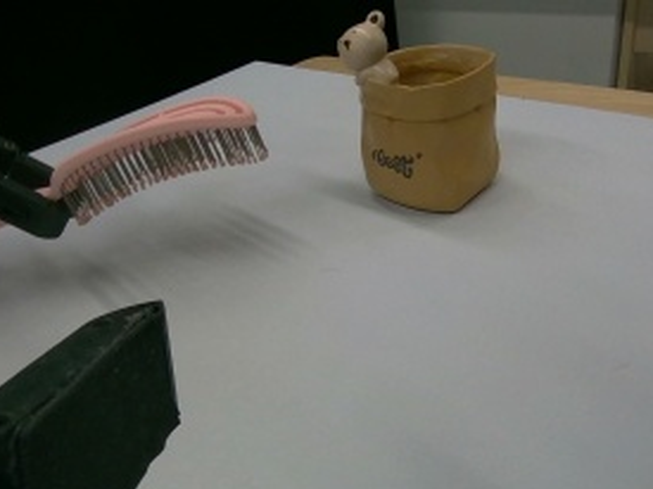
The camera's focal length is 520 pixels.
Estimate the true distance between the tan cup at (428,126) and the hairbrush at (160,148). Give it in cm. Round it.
~14cm

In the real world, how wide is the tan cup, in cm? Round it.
~8cm

